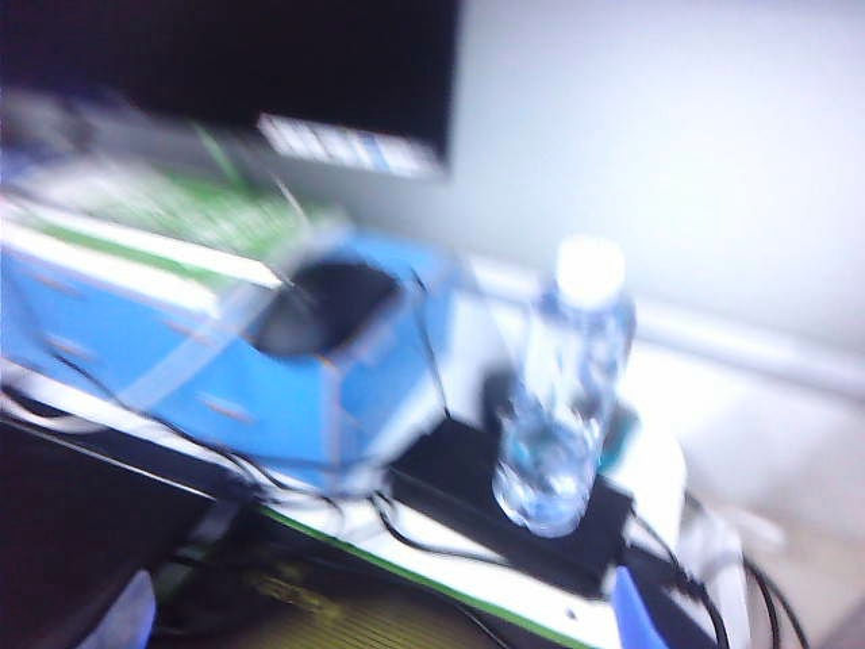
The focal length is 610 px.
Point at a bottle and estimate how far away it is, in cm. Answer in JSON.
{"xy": [581, 323], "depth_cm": 30.4}
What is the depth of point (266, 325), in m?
0.413
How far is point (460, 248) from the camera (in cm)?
57.2
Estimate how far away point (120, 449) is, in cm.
43.4
